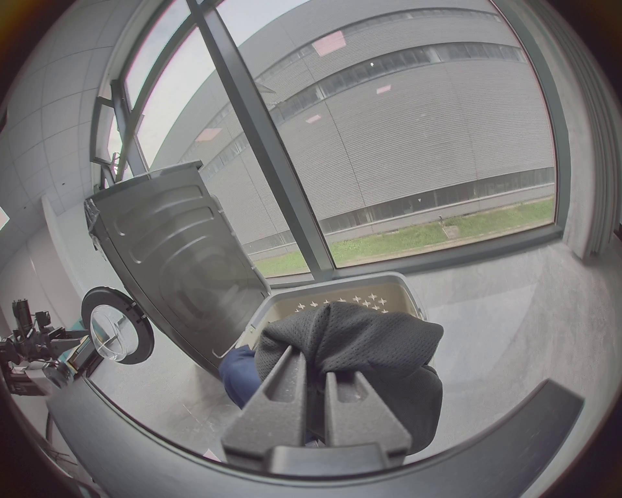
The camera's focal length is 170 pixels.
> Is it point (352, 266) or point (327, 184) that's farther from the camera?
I think point (352, 266).
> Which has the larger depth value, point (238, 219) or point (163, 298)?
Point (238, 219) is further away.
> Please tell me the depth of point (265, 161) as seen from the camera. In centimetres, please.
Looks like 67.3 centimetres.
